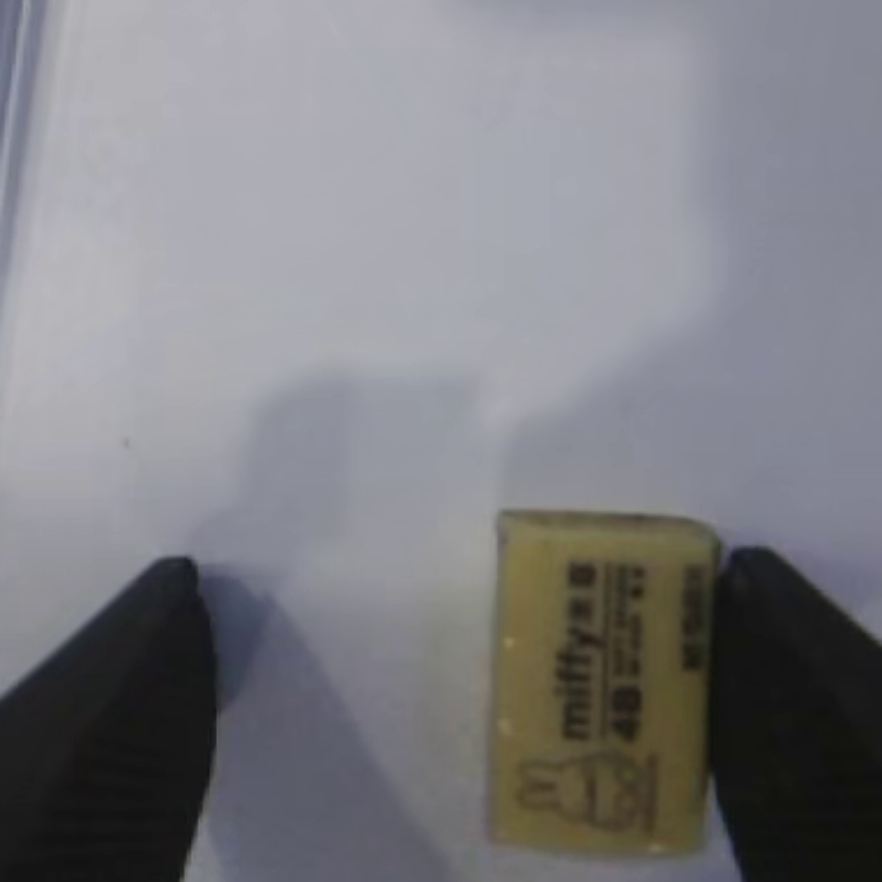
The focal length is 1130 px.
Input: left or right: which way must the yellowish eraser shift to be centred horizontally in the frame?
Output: Left.
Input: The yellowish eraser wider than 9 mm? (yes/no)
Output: Yes.
